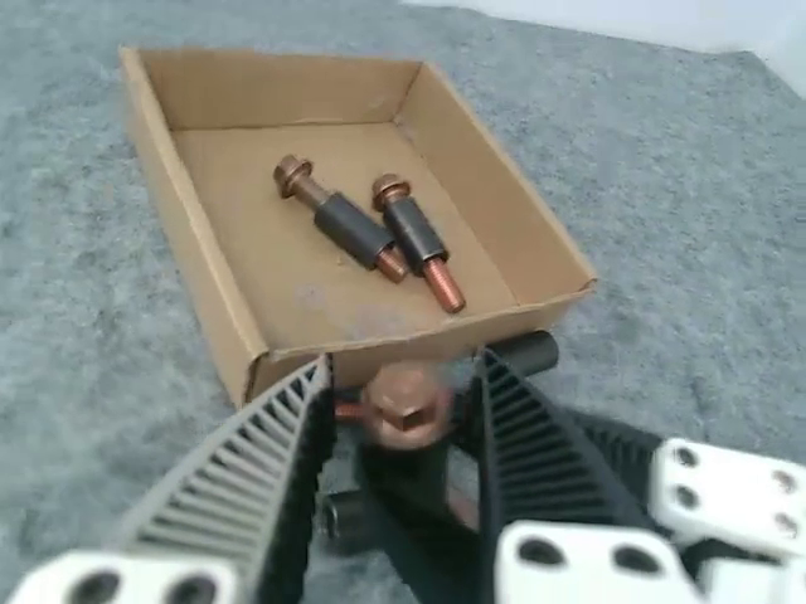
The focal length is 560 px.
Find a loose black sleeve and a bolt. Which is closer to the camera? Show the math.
Loose black sleeve: at (527, 354), depth ≈ 22.2 cm
Bolt: at (406, 410), depth ≈ 12.1 cm
Comparison: 12.1 < 22.2
Closer to the camera: bolt
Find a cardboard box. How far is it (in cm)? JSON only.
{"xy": [190, 239], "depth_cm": 18.2}
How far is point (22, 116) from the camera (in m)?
0.214
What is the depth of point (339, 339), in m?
0.216
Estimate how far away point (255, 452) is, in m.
0.096
